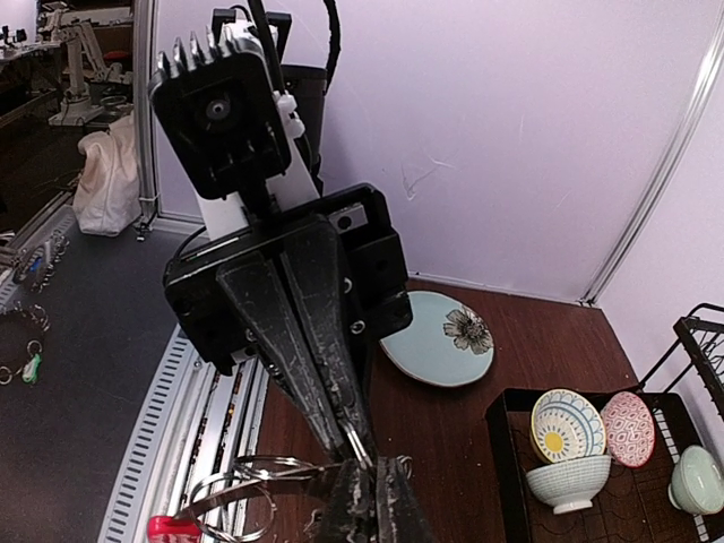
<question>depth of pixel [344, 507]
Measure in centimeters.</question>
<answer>6.7 centimeters</answer>
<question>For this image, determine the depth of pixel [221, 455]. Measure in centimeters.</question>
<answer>39.1 centimeters</answer>
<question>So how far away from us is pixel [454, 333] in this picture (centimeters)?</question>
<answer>62.0 centimeters</answer>
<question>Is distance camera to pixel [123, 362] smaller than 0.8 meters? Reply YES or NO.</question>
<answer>YES</answer>
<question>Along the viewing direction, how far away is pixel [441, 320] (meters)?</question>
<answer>0.640 meters</answer>
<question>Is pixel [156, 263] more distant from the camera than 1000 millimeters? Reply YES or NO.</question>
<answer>NO</answer>
